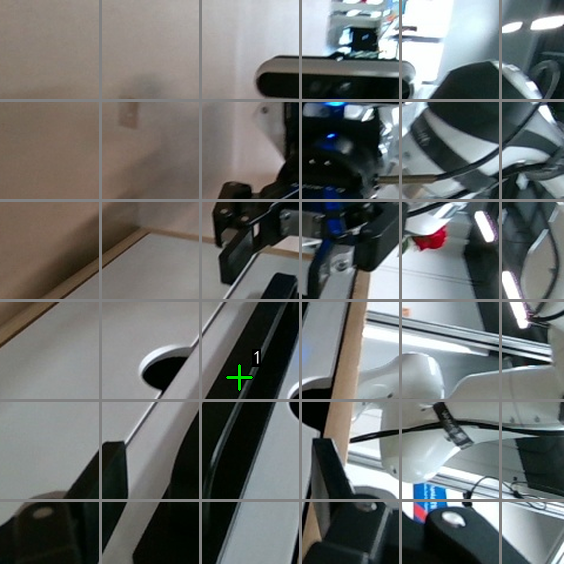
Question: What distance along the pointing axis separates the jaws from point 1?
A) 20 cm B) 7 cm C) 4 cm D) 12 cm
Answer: C) 4 cm

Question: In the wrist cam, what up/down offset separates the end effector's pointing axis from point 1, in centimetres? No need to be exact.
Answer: 2 cm up

